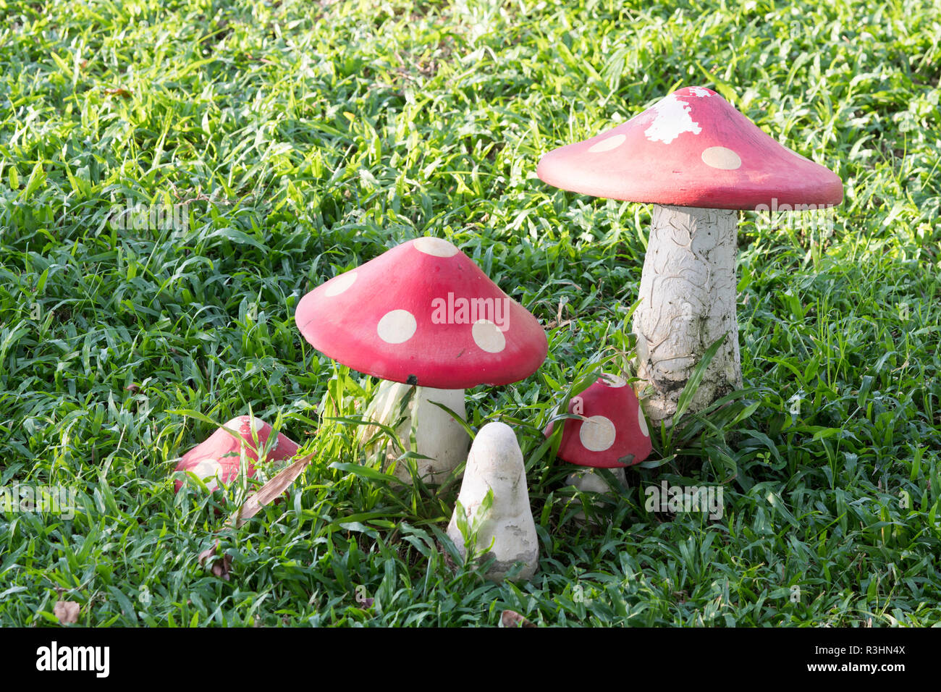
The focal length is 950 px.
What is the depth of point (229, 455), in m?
2.98
